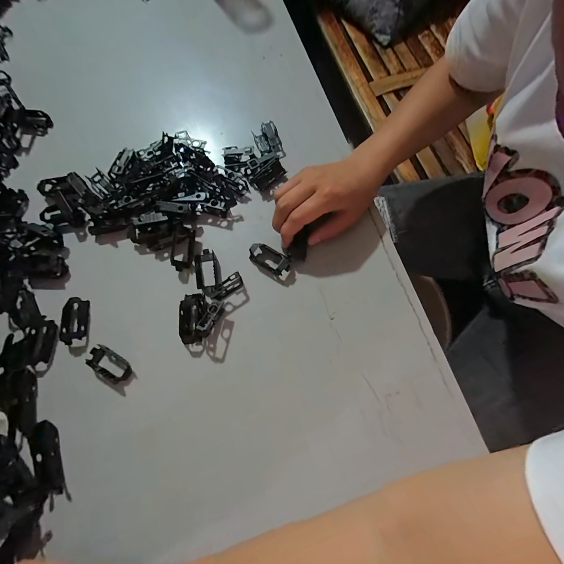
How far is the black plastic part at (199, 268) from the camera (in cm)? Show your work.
Opposite edges: (202, 250), (206, 287)
True size ≈ 4.3 cm
Size in pixels = √((206 - 202)² + (287 - 250)²) = 37 px
Focal length ≈ 290 px
Distance = focal length · true size / size in pixels = 290 · 4.3 / 37 = 33.7 cm
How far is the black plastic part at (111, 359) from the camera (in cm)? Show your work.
Opposite edges: (89, 352), (129, 378)
True size ≈ 5.0 cm
Size in pixels = √((129 - 89)² + (378 - 352)²) = 48 px
Distance = focal length · true size / size in pixels = 290 · 5.0 / 48 = 30.2 cm
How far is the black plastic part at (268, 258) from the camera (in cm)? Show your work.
Opposite edges: (249, 247), (289, 271)
True size ≈ 5.1 cm
Size in pixels = √((289 - 249)² + (271 - 247)²) = 47 px
Distance = focal length · true size / size in pixels = 290 · 5.1 / 47 = 31.5 cm
